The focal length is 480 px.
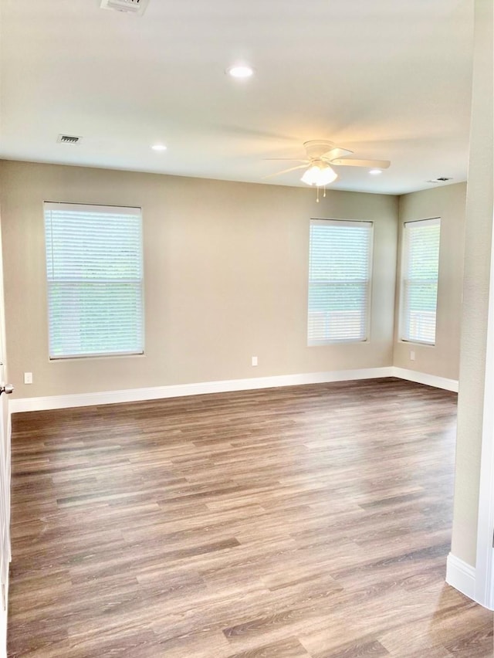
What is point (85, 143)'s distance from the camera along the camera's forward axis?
4211 millimetres

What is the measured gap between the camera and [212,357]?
19.9 feet

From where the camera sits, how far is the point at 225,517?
290 cm

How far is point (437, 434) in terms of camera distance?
452 centimetres

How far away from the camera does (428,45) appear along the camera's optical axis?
2.43 metres

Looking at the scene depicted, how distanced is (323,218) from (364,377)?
241cm

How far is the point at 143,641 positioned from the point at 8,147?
4196mm

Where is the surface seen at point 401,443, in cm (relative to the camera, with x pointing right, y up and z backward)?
(139, -103, -426)

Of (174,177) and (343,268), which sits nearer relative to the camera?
(174,177)

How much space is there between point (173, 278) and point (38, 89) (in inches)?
115

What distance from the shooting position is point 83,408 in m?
5.27

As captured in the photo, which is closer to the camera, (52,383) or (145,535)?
(145,535)

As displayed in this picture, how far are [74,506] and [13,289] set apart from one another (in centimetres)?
285

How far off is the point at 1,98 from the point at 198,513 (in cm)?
298

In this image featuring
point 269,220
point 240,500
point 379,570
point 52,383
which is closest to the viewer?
point 379,570

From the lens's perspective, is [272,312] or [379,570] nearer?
[379,570]

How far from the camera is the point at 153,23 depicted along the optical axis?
7.29ft

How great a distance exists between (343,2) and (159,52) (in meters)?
1.00

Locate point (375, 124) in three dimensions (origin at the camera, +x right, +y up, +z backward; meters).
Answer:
(1.00, 1.58, -3.69)

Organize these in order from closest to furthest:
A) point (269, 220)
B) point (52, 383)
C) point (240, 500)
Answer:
1. point (240, 500)
2. point (52, 383)
3. point (269, 220)

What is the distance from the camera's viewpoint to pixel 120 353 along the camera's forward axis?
5590mm

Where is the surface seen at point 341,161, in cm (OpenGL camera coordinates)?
(79, 141, -399)

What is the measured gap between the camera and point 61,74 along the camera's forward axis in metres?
2.79
